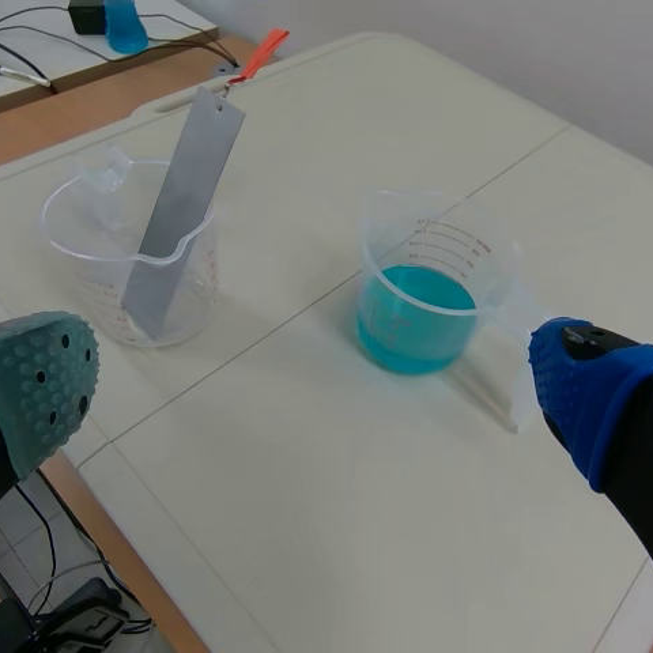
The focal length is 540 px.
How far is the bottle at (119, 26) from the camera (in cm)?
92.6
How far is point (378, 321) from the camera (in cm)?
31.6
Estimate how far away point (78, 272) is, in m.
0.278
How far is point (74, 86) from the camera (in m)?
0.890
